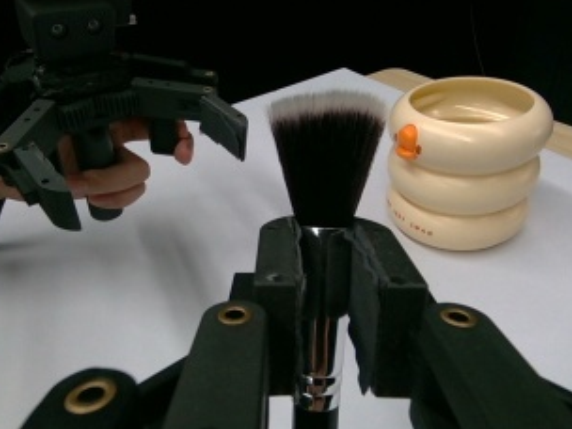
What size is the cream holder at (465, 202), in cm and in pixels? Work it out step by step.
True size ~ 12.6 cm
Opposite edges: (470, 78), (470, 249)
Size in pixels = 249 - 78 = 171 px
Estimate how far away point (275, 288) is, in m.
0.067
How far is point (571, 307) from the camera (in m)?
0.249
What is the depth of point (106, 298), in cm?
31.2
